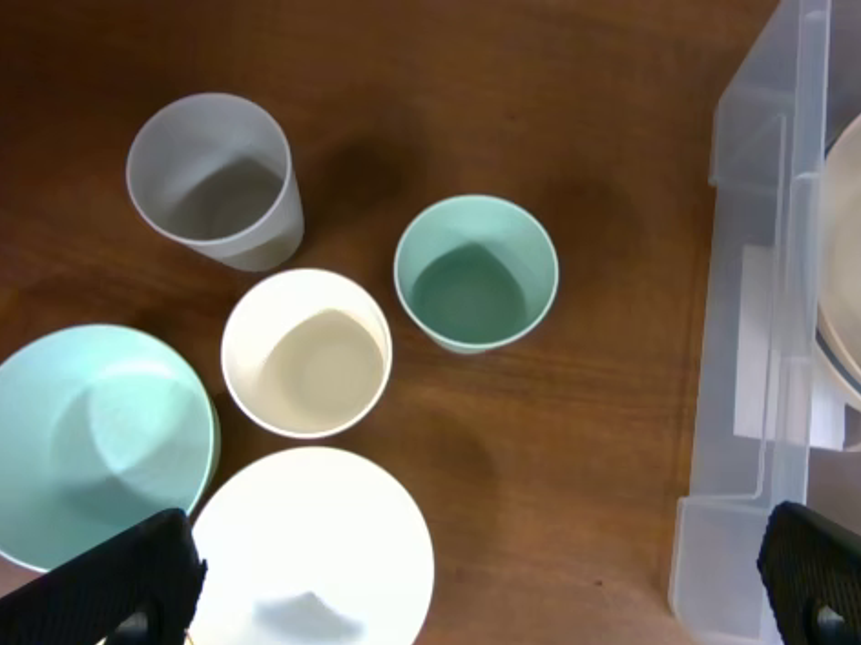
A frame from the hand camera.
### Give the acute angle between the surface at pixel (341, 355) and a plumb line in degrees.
~85°.

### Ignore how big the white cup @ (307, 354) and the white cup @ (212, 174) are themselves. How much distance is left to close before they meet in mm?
~23 millimeters.

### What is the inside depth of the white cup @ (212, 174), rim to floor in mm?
~78 millimeters.

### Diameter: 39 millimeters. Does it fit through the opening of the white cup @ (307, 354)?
Yes.

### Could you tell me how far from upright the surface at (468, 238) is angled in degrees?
~4°.

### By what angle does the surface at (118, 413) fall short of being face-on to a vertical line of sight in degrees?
~3°.

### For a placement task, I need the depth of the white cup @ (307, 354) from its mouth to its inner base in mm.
~82 millimeters.

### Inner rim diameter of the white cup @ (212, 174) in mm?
~71 millimeters.

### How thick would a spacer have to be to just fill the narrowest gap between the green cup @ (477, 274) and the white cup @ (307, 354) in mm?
~14 millimeters.

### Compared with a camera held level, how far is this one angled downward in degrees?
~78°.

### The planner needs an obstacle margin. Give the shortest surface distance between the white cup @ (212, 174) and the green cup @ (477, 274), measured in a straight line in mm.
~56 millimeters.

